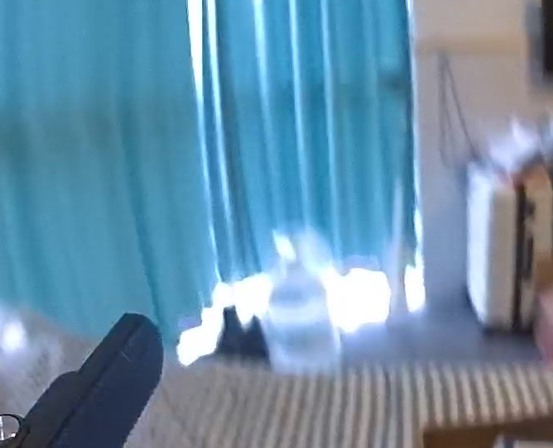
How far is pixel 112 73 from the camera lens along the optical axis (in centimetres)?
147.3

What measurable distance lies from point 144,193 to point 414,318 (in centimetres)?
118.7

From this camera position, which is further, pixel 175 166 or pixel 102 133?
pixel 175 166

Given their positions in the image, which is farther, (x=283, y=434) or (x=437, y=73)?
(x=437, y=73)

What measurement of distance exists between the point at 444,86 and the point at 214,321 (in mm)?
1349

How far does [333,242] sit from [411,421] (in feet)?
5.848

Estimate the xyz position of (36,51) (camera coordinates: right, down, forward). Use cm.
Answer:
(-62.6, -41.0, 113.7)

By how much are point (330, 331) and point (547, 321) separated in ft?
2.480

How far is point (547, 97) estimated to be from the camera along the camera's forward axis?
179.9cm

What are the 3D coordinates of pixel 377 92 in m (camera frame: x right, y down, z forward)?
(0.426, -0.559, 2.087)

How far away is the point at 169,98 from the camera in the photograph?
1833 millimetres

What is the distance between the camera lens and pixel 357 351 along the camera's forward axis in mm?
1863

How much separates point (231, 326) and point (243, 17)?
131.8 centimetres

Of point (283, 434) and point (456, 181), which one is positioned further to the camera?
point (456, 181)

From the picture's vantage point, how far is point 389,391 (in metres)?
0.564

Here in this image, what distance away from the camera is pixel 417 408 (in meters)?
0.528

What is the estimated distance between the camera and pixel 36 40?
1.132 meters

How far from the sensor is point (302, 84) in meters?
2.139

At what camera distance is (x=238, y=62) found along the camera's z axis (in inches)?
85.99

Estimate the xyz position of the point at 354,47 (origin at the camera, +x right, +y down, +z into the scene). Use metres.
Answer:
(0.320, -0.750, 2.052)

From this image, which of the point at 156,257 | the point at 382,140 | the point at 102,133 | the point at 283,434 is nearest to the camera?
the point at 283,434

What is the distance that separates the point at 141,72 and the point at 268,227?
97.9 centimetres

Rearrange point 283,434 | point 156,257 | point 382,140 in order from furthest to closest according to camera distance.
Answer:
point 382,140
point 156,257
point 283,434
